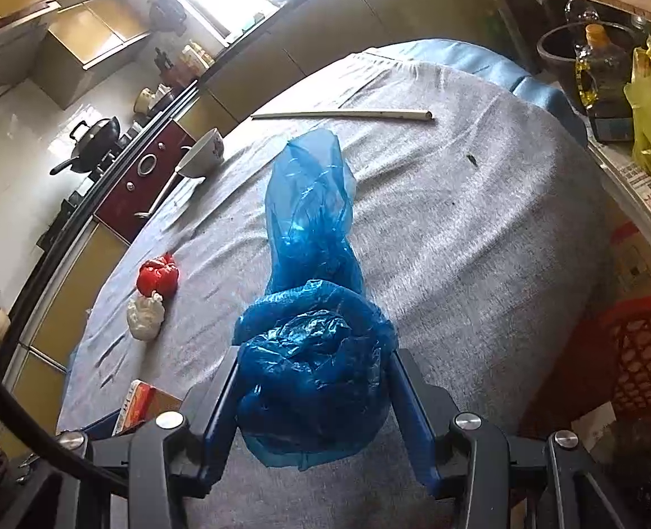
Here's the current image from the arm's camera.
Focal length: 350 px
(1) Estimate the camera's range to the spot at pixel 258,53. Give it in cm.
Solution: About 132.3 cm from the camera.
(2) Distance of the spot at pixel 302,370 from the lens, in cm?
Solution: Looks like 10.2 cm.
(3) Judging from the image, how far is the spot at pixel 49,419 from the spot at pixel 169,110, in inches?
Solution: It comes to 46.9 in.
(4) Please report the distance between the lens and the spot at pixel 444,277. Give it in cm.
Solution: Roughly 16.8 cm.
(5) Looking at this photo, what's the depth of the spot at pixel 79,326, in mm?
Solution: Around 690 mm.
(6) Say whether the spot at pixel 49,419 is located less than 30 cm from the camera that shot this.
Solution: nope
